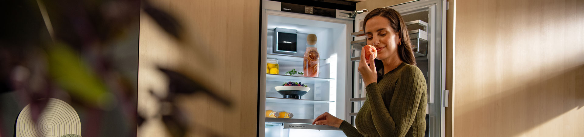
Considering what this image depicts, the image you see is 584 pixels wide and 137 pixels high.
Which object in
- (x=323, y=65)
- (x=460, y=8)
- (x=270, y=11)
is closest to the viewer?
(x=460, y=8)

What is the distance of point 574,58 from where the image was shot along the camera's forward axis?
2.46 meters

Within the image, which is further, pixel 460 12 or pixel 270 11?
pixel 270 11

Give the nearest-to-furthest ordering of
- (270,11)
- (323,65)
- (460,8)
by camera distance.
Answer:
(460,8)
(270,11)
(323,65)

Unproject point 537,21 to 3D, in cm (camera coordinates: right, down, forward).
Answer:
(145, -28, 235)

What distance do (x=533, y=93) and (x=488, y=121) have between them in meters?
0.42

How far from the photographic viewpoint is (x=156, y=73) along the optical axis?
2195mm

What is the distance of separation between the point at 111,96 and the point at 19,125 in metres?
0.49

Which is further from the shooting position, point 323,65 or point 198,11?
point 323,65

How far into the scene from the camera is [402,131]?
1267mm

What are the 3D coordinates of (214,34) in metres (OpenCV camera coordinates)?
(-0.45, -0.20, 2.31)

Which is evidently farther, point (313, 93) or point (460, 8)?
point (313, 93)

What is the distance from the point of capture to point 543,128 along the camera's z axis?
2.34 m

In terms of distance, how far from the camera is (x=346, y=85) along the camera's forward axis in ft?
8.82

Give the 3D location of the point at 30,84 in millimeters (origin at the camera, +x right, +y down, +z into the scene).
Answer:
(-1415, 86, 2150)

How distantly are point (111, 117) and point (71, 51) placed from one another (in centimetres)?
41

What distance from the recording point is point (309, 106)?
3062 mm

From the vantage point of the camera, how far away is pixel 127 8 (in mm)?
2258

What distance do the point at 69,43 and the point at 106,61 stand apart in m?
0.22

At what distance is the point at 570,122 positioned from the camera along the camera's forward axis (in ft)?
8.05

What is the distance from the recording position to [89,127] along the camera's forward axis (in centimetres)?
220

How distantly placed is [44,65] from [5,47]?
0.78ft

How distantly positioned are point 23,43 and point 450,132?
2.31 metres
